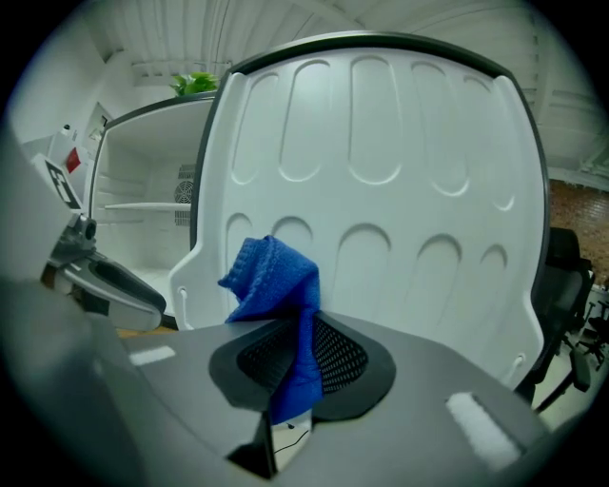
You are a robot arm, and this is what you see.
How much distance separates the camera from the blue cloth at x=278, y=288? Roughly 0.095 metres.
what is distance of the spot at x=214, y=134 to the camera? Roughly 0.120 metres.
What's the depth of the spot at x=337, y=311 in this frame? Roughly 0.117 metres.
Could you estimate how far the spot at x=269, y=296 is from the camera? Roughly 0.093 metres.
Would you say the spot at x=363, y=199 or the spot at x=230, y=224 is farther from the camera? The spot at x=230, y=224.
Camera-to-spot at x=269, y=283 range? Roughly 0.093 metres.
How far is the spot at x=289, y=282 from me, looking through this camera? Roughly 0.098 metres.
